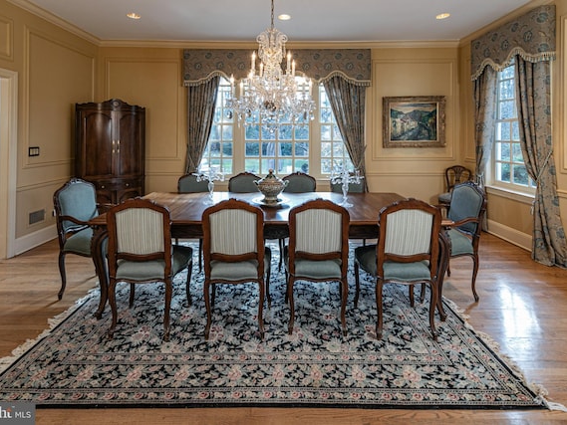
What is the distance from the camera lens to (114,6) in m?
4.89

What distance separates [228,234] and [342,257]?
774 mm

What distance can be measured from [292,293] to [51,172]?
4.25 metres

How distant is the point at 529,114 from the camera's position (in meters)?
4.68

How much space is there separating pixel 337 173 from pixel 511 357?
7.69 feet

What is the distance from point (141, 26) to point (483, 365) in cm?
564

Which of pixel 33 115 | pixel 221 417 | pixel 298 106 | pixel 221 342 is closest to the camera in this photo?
pixel 221 417

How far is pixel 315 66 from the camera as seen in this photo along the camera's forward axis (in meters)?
6.38

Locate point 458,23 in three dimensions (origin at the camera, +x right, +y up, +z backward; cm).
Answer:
(233, 252, -553)

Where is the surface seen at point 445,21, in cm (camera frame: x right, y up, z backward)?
(213, 251, -545)

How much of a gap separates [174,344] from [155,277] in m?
0.46

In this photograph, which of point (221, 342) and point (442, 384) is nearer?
point (442, 384)

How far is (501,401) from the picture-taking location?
6.77 ft

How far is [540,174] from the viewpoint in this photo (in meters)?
4.56

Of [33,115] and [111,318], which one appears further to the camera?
[33,115]

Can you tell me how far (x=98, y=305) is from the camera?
11.0 feet

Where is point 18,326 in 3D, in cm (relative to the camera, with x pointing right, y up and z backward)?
(-186, -80, -292)

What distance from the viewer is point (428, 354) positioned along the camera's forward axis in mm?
2540

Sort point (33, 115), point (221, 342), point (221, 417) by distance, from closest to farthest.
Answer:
point (221, 417) < point (221, 342) < point (33, 115)

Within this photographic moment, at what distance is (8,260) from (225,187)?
10.2 ft

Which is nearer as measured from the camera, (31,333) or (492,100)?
(31,333)

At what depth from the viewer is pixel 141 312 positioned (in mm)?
3209

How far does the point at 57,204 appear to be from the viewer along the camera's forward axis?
3.44 metres
